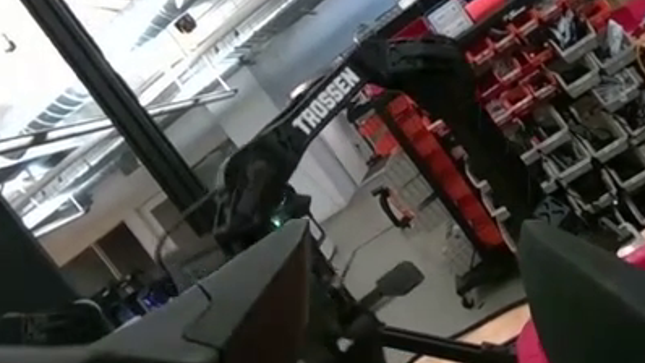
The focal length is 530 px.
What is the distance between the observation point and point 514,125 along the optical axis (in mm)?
2141

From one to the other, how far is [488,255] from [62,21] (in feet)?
7.762

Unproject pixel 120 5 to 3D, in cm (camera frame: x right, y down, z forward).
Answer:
(-157.7, -138.7, 417.1)

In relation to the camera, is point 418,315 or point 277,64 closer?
point 418,315

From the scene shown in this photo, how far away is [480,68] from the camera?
212.0 cm

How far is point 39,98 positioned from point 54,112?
183mm

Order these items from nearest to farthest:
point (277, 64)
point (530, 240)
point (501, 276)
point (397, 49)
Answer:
1. point (530, 240)
2. point (397, 49)
3. point (501, 276)
4. point (277, 64)

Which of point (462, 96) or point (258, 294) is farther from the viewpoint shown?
point (462, 96)

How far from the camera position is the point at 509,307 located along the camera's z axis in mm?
798

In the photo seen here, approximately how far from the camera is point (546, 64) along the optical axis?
2020mm

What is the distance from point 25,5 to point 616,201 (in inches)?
81.95

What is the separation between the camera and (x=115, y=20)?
419.7 centimetres

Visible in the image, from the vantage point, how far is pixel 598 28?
6.339 ft

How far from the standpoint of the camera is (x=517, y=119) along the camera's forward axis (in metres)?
2.128

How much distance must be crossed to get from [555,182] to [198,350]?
225.1 cm

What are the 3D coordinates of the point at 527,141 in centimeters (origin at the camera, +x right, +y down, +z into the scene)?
(86.0, -16.6, 212.8)

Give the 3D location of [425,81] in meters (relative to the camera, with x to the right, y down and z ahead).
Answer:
(0.116, -0.112, 0.577)

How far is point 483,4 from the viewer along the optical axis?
203.4cm

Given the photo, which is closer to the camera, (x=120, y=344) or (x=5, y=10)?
(x=120, y=344)

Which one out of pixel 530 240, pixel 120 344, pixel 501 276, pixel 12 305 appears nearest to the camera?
pixel 120 344

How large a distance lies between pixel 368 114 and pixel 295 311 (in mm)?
2642

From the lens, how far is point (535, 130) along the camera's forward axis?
2.106 metres

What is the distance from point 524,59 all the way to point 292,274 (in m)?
2.189
